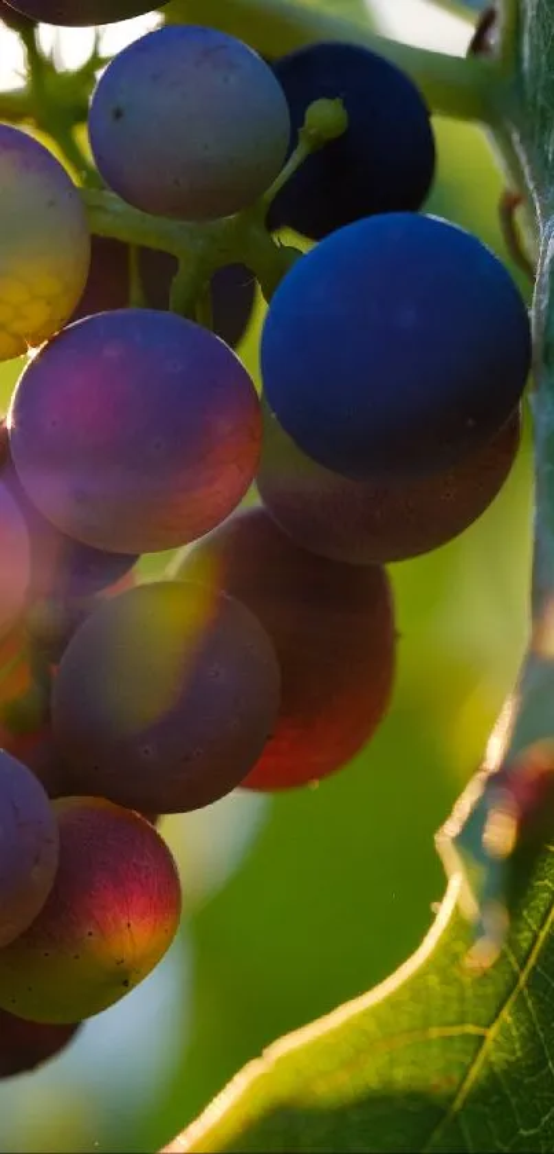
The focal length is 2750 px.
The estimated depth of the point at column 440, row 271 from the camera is 146 mm.
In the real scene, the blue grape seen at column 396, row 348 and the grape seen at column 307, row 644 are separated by 31 mm, point to point.
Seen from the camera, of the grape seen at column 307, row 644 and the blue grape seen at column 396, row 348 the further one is the grape.
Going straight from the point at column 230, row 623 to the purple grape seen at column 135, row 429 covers 16 mm.
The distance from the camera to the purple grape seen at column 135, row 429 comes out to 148 mm.
